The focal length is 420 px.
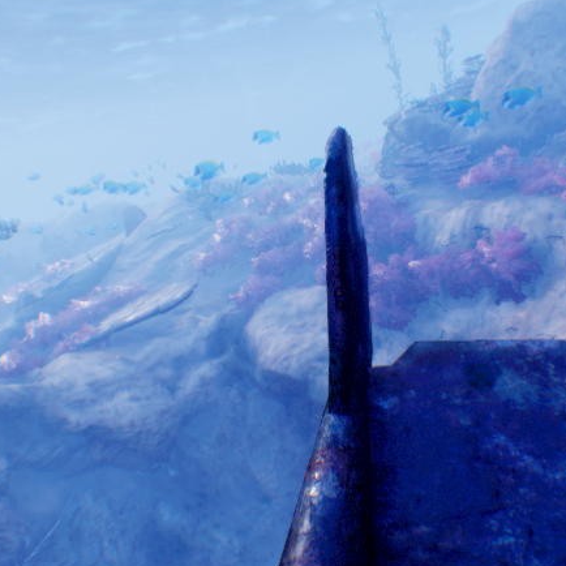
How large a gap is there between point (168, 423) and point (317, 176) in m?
12.7

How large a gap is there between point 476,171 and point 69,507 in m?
11.8

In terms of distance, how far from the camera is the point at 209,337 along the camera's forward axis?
37.3ft

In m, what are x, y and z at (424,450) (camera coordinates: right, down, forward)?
(0.70, 0.81, 2.02)

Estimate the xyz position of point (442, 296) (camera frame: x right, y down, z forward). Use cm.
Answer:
(373, 31, 933)

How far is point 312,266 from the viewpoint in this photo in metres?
13.1

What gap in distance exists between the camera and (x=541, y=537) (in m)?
1.57

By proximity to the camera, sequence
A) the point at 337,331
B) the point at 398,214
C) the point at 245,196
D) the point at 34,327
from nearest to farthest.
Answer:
the point at 337,331 < the point at 398,214 < the point at 34,327 < the point at 245,196

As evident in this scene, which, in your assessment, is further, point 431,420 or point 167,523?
point 167,523

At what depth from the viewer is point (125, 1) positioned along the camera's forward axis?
21.8 metres

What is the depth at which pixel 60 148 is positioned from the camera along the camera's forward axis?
73.2m

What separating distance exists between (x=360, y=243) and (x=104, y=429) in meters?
7.87

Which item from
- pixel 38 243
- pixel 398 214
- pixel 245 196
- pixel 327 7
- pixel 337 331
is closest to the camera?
pixel 337 331

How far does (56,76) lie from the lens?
106 ft

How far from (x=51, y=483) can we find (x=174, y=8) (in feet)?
80.8

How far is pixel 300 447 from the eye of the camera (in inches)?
418

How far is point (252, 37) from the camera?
32712mm

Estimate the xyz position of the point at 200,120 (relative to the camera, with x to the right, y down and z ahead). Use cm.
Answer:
(-1525, -3100, 7964)

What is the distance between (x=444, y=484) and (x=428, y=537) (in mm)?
246

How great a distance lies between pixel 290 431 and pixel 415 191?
7.76 metres

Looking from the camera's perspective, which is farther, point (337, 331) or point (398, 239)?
point (398, 239)

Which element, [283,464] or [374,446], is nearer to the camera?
[374,446]

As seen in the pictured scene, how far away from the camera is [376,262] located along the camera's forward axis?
1041 centimetres
